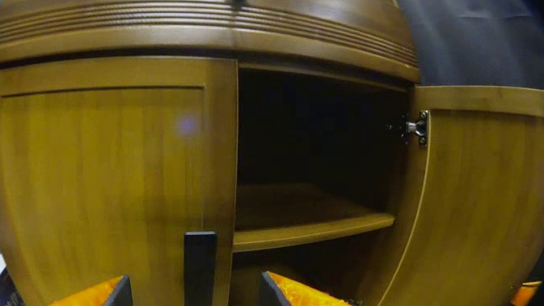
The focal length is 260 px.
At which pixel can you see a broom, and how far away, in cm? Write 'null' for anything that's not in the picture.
null
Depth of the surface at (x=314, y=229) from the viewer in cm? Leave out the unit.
32.7
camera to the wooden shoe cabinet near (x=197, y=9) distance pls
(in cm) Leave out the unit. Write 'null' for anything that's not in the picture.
21.5
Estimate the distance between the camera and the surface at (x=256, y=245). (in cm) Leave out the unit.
28.4
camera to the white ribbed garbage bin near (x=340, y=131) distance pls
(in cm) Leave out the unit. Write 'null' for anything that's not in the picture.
null
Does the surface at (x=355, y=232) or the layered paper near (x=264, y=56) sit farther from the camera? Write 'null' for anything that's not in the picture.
null
